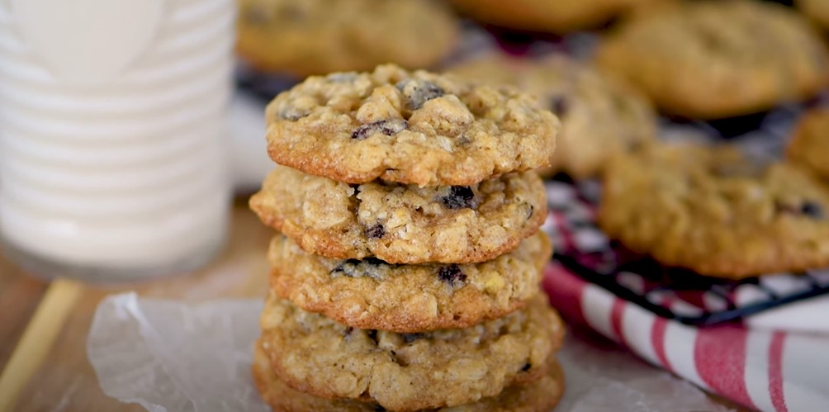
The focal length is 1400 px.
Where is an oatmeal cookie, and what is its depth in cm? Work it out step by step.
Position in the image: (402, 216)
Opposite edges: (250, 206), (544, 219)
Apparent size = sqrt((544 - 250)^2 + (219 - 206)^2) = 294 px
Physical size: about 7.5 cm
Depth = focal length * physical size / apparent size = 1400 * 7.5 / 294 = 35.7 cm
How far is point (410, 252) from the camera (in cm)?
34.9
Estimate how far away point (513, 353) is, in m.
0.372
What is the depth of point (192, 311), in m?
0.431
